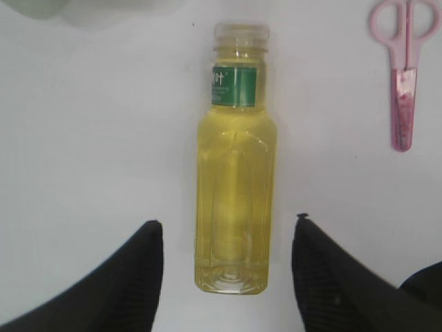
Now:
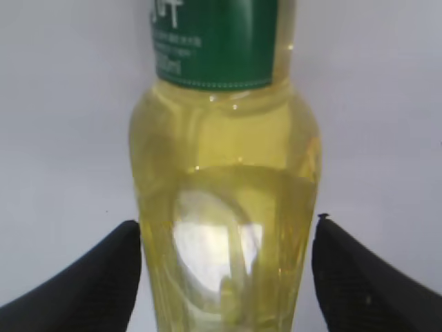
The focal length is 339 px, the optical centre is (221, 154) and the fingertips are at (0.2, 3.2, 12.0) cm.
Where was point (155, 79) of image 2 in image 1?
[210, 105]
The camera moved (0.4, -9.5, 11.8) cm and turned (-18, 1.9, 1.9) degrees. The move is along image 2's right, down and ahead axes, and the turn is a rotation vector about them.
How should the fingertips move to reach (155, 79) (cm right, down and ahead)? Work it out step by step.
Match in image 1: (210, 105)
Lens distortion: small
Without the rotation = (210, 105) rotated by (18, -1.9, -1.9) degrees = (193, -13)
Parallax in y = -13 - 79 = -92 px
Pixels from centre = -13 - 154 = -167 px
Depth = (focal length * move down - pixels from centre * move ahead) / parallax = (339 * (-9.5) - (-167) * 11.8) / (-92) = (-3220.5 - (-1970.6)) / (-92) = -1249.9 / (-92) = 13.6 cm
Right of the camera = (x - centre x) * depth / focal length = (155 - 221) * 13.6 / 339 = -2.6 cm
Down from the camera = (y - centre y) * depth / focal length = (79 - 154) * 13.6 / 339 = -3.0 cm
From the fingertips = (right, down, depth) - fingertips = (-2.6, -3.0, 13.6) - (0.2, 3.2, 12.0) = (-2.8, -6.2, 1.6) cm
Between the fingers? no
